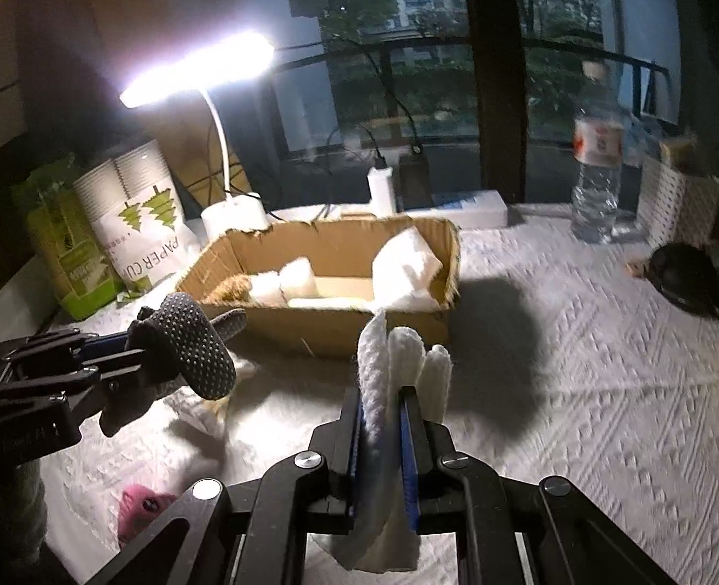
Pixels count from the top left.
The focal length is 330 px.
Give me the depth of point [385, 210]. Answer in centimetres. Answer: 41.9 cm.
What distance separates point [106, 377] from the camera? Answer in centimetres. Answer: 11.1 cm.
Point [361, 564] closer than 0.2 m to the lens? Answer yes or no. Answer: Yes.
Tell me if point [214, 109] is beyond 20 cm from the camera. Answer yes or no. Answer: Yes.
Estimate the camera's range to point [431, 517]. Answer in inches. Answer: 2.4 in.
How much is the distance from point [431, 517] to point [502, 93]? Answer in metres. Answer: 0.526 m.
